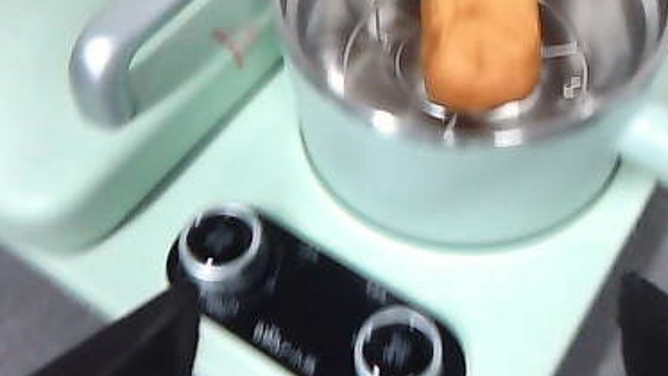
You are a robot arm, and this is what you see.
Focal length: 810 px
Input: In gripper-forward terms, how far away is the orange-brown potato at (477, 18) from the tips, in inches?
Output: about 7.8 inches
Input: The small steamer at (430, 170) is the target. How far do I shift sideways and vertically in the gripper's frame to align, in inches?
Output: 0.3 inches to the right, 2.1 inches down
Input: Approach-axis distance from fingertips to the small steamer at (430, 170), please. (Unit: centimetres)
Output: about 16.1 centimetres
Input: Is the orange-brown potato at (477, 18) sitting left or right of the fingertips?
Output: right
